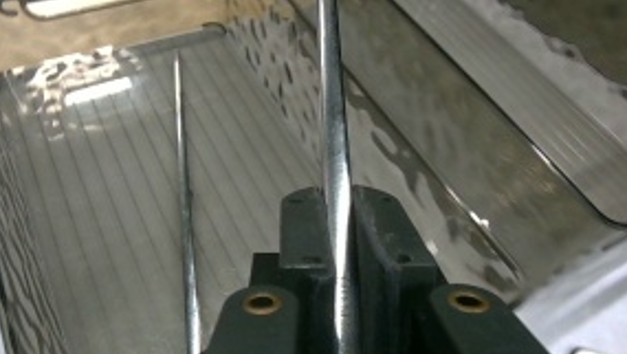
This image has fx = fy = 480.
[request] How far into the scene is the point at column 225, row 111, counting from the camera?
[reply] about 11.3 in
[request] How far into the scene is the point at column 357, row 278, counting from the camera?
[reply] about 3.7 in
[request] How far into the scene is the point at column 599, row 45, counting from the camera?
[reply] about 12.5 in
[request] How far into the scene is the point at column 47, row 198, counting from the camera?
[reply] about 9.3 in
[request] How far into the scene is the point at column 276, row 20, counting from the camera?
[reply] about 10.2 in
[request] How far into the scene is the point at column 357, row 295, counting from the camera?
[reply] about 3.6 in
